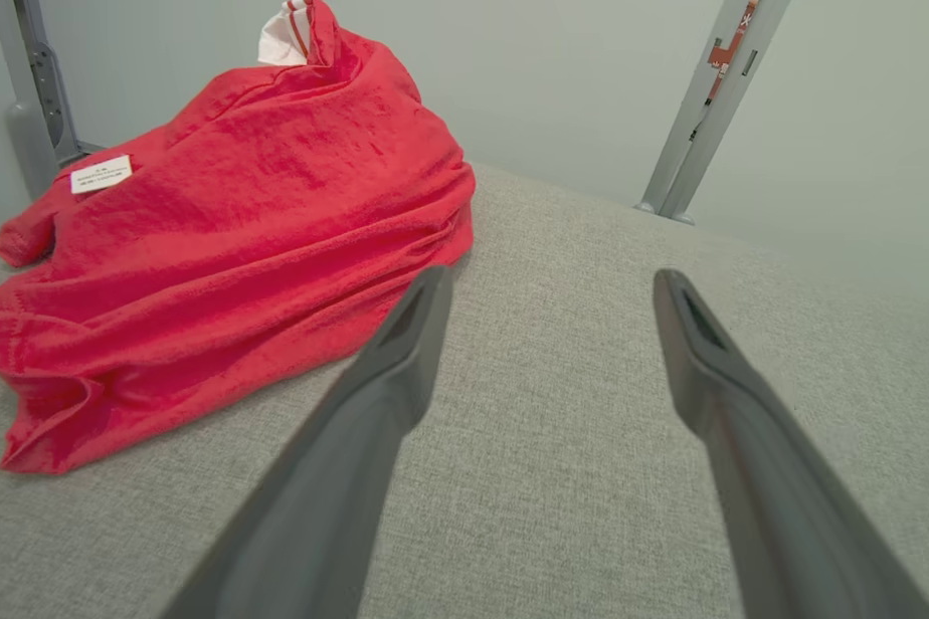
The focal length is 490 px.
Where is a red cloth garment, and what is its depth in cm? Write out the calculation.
Pixel: (230, 266)
Edge pixels: (19, 399), (423, 106)
Apparent size = sqrt((423 - 19)**2 + (399 - 106)**2) = 499 px
Real size ~ 22.8 cm
Depth = focal length * real size / apparent size = 490 * 22.8 / 499 = 22.4 cm
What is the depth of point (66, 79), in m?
0.750
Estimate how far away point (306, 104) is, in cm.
26.7
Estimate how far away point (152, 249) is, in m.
0.227
